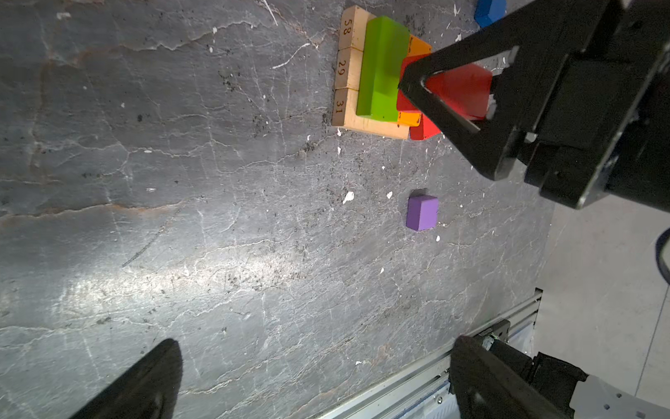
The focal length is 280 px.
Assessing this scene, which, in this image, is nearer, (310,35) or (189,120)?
(189,120)

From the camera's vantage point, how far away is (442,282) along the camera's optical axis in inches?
14.68

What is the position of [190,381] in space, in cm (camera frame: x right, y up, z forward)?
(-9.4, -10.3, 17.9)

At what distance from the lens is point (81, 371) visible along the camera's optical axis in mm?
139

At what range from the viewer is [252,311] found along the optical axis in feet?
0.65

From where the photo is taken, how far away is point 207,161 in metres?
0.16

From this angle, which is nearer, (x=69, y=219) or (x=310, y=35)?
(x=69, y=219)

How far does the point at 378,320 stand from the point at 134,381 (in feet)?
0.84

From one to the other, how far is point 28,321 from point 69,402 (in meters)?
0.05

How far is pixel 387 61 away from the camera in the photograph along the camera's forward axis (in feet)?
0.62

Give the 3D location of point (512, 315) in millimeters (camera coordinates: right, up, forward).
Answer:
(355, -197, 593)

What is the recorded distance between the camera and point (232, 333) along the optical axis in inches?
7.52

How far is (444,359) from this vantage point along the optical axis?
0.42 m

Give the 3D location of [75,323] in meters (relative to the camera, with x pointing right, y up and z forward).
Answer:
(-0.129, -0.053, 0.133)

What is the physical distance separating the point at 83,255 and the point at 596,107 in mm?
218

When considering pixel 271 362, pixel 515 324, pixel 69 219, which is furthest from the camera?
pixel 515 324

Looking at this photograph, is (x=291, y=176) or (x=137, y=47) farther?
(x=291, y=176)

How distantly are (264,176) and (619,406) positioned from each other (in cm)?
46.7

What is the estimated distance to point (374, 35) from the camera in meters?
0.18

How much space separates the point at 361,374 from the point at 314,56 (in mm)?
284

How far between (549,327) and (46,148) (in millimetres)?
903

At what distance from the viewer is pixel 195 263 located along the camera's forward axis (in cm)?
16.4

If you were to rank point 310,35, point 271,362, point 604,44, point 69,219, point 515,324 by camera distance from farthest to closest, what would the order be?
point 515,324
point 271,362
point 310,35
point 69,219
point 604,44
